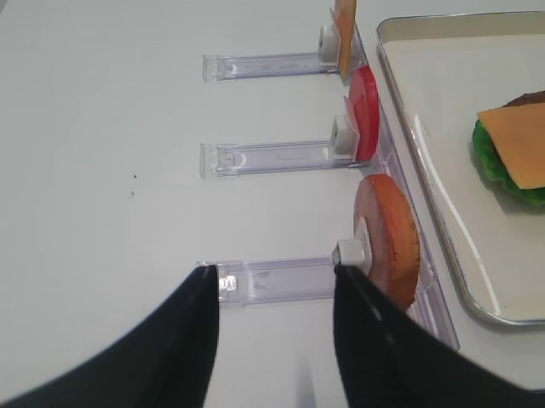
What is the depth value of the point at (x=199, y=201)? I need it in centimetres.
37.5 cm.
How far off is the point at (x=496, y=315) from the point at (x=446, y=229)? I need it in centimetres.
7.4 cm.
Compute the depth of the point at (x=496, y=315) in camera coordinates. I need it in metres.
0.304 m.
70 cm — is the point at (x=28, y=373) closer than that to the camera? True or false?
True.
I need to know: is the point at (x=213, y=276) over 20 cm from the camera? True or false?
False.
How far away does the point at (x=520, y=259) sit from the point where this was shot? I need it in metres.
0.340 m.
